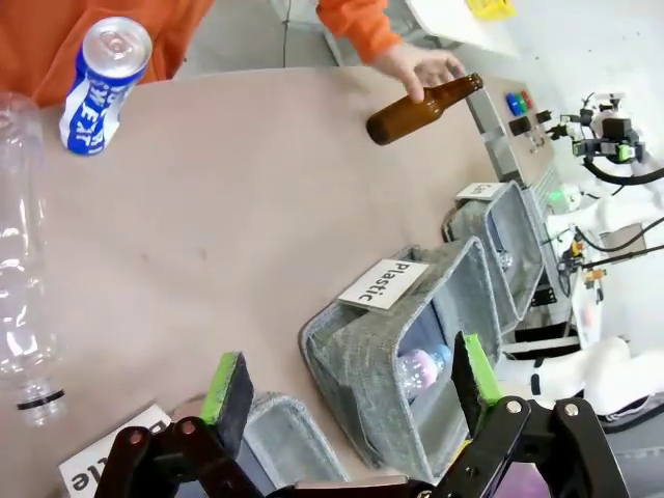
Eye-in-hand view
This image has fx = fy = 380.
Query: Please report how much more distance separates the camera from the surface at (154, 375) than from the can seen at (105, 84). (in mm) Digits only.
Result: 91
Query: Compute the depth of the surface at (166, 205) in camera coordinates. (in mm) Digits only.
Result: 332
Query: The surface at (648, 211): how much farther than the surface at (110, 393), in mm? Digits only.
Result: 1020
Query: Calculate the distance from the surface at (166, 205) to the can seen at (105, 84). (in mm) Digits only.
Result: 146
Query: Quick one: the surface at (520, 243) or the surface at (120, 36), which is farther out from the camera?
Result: surface at (520, 243)
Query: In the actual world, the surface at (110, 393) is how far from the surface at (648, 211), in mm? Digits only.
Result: 1956
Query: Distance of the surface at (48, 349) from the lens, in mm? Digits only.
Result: 234
